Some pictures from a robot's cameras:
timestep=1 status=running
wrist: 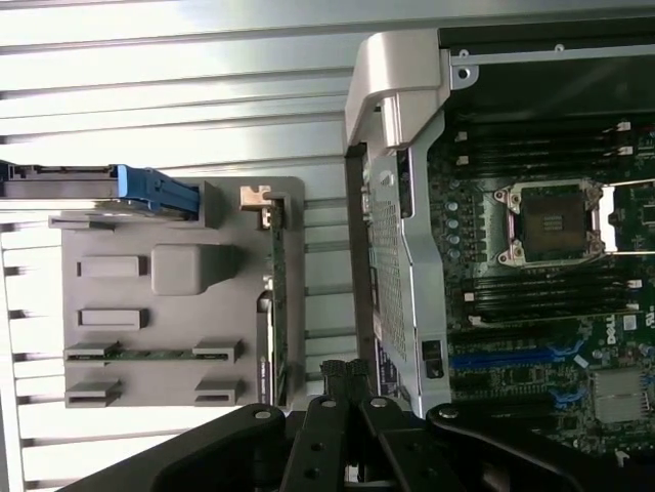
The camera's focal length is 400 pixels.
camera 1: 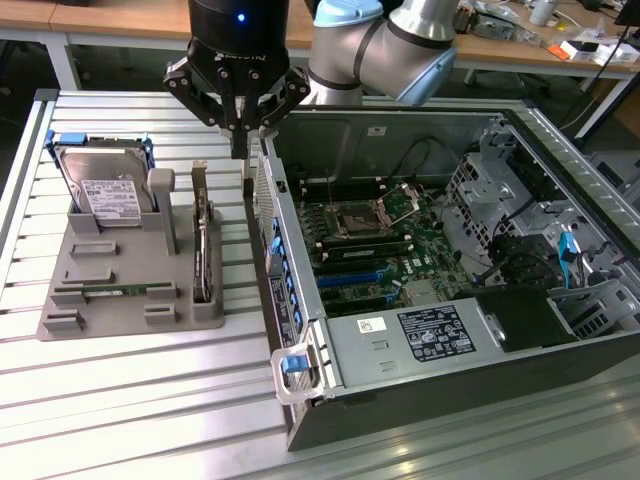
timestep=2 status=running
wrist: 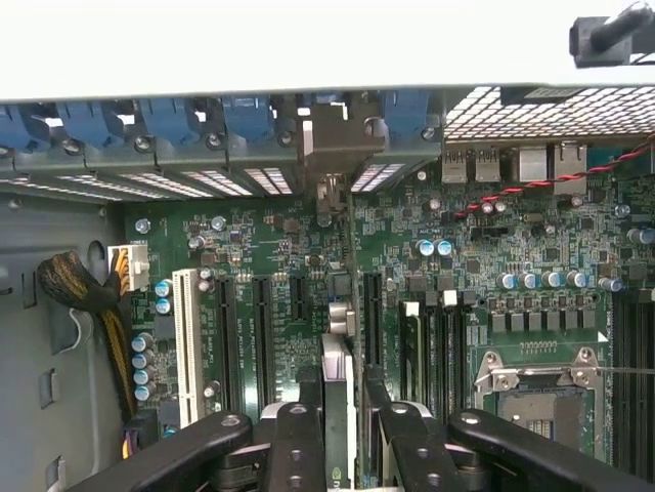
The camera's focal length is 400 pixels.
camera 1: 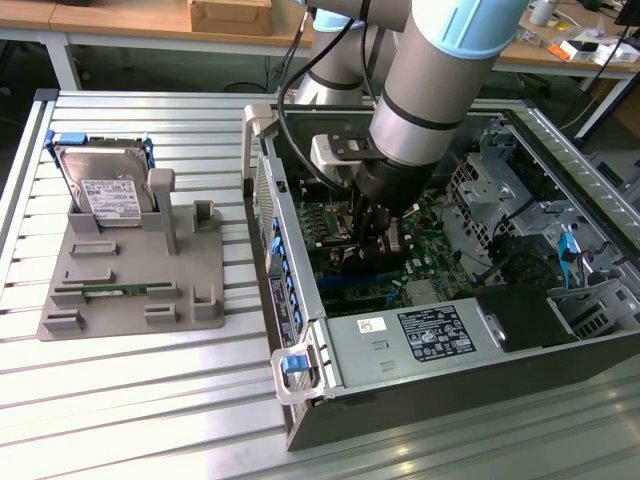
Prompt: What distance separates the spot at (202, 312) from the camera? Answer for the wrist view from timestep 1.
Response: 36.4 centimeters.

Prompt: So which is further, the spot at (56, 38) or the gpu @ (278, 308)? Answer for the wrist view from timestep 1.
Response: The spot at (56, 38).

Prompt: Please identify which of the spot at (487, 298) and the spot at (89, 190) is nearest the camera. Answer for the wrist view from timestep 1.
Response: The spot at (89, 190).

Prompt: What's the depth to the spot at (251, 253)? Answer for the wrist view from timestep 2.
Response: 22.4 centimeters.

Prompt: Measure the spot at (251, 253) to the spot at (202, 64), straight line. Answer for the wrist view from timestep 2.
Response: 15.6 centimeters.

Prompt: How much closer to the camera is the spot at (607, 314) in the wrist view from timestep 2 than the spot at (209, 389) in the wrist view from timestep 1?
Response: 11.7 centimeters.

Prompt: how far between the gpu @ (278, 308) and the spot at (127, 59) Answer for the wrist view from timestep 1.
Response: 27.0 centimeters.

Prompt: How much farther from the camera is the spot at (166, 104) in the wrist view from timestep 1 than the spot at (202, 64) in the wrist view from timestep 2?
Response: 29.5 centimeters.

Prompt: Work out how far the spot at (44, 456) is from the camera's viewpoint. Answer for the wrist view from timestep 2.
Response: 16.3 centimeters.

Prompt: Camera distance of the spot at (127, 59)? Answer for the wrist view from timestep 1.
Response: 36.5 centimeters.

